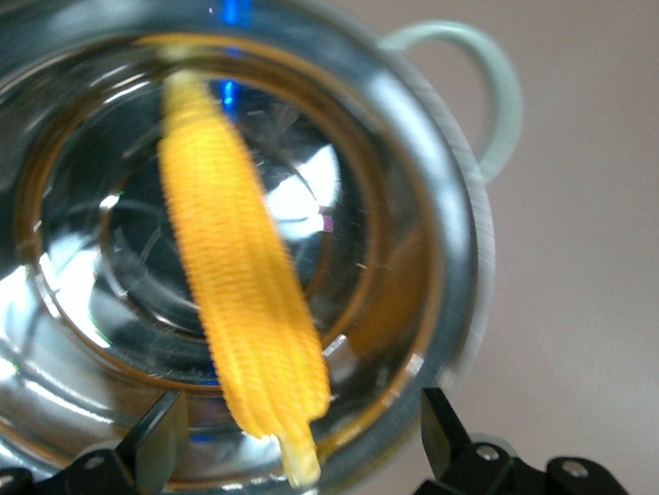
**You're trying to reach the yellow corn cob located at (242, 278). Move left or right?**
left

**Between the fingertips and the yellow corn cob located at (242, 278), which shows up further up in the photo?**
the yellow corn cob located at (242, 278)

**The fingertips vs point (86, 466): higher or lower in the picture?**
higher

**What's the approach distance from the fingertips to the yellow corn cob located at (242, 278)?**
approximately 2.8 centimeters

